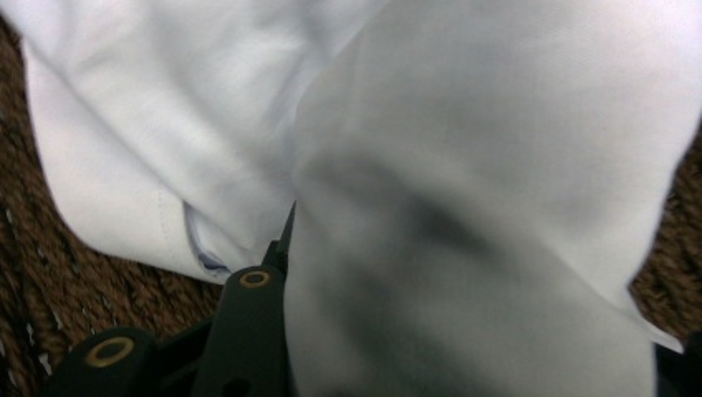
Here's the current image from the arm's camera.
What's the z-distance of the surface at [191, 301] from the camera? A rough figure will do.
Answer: Measured from the camera, the surface at [191, 301] is 5 in away.
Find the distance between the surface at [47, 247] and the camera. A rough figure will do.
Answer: From where the picture was taken, the surface at [47, 247] is about 5 in away.
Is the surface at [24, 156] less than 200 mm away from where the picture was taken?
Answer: yes
